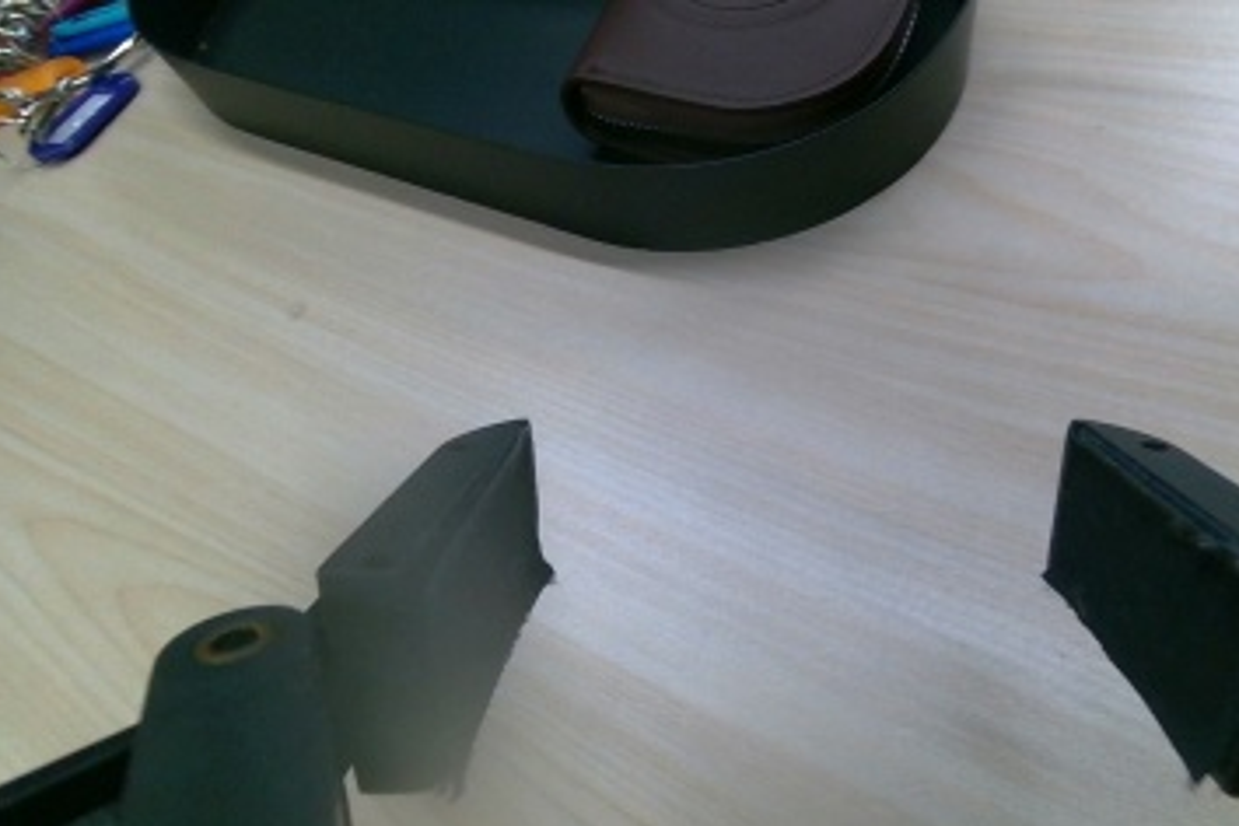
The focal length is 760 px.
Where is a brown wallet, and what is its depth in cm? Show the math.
Location: (705, 78)
Edges: (568, 80), (887, 80)
Size in the image = 887 − 568 = 319 px
True size ≈ 8.3 cm
Depth = focal length × true size / size in the image = 760 × 8.3 / 319 = 19.8 cm
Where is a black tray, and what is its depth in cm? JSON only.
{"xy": [404, 85], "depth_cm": 25.7}
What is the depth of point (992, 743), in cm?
13.7
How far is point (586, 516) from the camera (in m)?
0.171
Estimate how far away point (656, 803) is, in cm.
14.1
